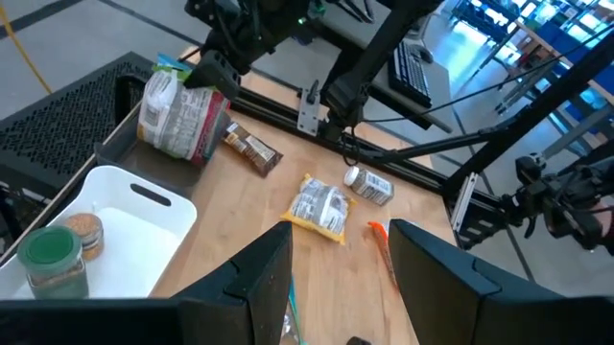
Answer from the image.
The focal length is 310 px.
the green-capped jar distance from fingertips: 11.7 in
the packet at column 318, row 211 distance from fingertips: 17.3 in
